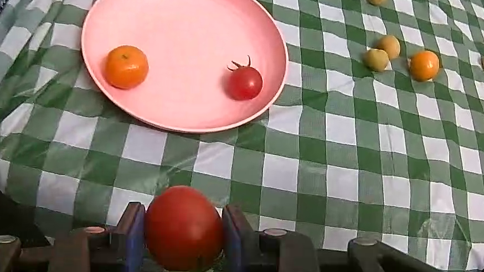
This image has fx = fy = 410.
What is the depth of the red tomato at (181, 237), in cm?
13.0
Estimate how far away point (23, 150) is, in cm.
32.0
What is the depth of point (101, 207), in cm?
31.4
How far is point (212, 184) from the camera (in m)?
0.335
